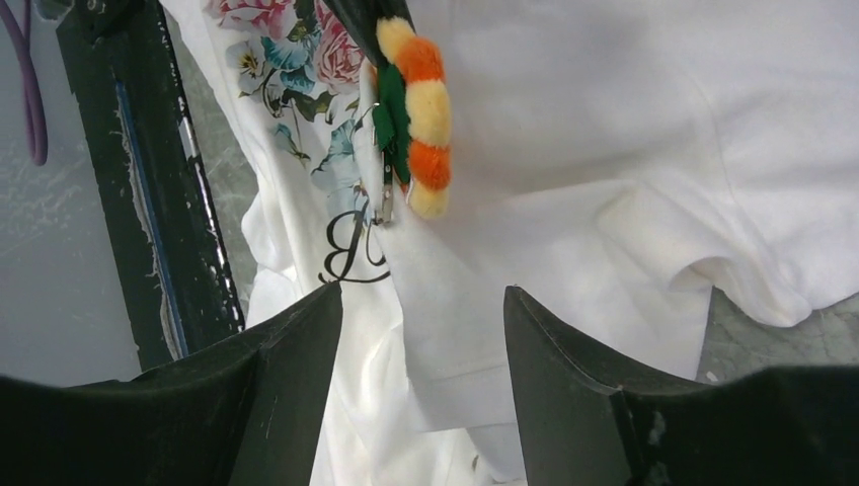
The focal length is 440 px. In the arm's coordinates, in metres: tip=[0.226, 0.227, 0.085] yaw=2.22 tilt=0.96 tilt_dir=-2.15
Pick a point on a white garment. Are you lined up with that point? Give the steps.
White garment: at (654, 144)
Where the gripper would land if lowered straight down: (431, 293)
Gap right in the image ≈ 0.072 m
Gap up in the image ≈ 0.058 m
Image right, in the arm's axes = (cos(yaw), sin(yaw)) = (cos(2.22), sin(2.22)) = (-0.605, 0.797)
Image up, in the arm's axes = (-sin(yaw), cos(yaw)) = (-0.797, -0.605)
Move = gap right × image right + gap up × image up = 0.072 × (-0.605, 0.797) + 0.058 × (-0.797, -0.605) = (-0.090, 0.022) m
New position = tip + move = (0.226, 0.227) + (-0.090, 0.022) = (0.136, 0.249) m
Distance to move = √((-0.090)² + 0.022²) = 0.093 m
Lined up (within 0.02 m)? 0.093 ≥ 0.02, so no
